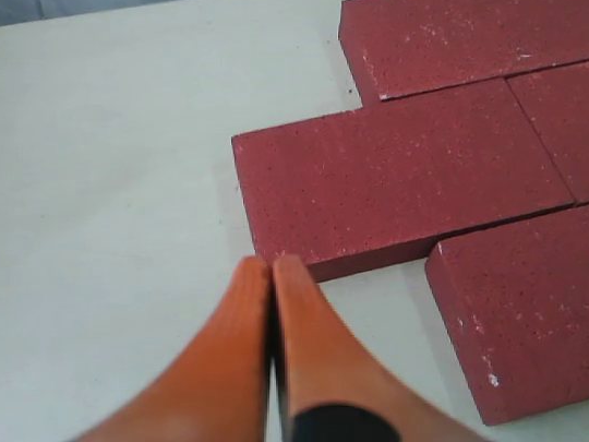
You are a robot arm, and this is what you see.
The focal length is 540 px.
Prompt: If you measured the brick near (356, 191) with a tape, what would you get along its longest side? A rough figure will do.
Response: 23 cm.

